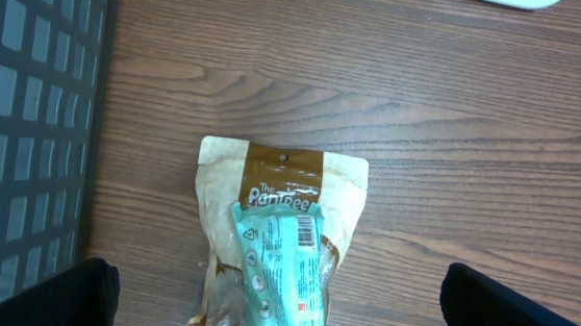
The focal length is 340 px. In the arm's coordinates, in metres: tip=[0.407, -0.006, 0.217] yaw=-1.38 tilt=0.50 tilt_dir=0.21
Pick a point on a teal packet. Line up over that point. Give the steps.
Teal packet: at (278, 229)
Spot straight below the gripper: (276, 209)
Error right in the picture ~ 0.001 m
Error up in the picture ~ -0.015 m
Picture right, in the arm's axes = (cos(yaw), sin(yaw)) = (cos(-1.38), sin(-1.38)) = (0.190, -0.982)
Picture up, in the arm's axes = (-sin(yaw), cos(yaw)) = (0.982, 0.190)
Move = error right * picture right + error up * picture up = 0.001 * (0.190, -0.982) + (-0.015) * (0.982, 0.190) = (-0.015, -0.004) m
New position = tip + move = (0.407, -0.006) + (-0.015, -0.004) = (0.392, -0.010) m
Distance to move = sqrt((-0.015)**2 + (-0.004)**2) = 0.016 m
Lined up to begin with (within 0.02 m)? 0.016 < 0.02, so yes
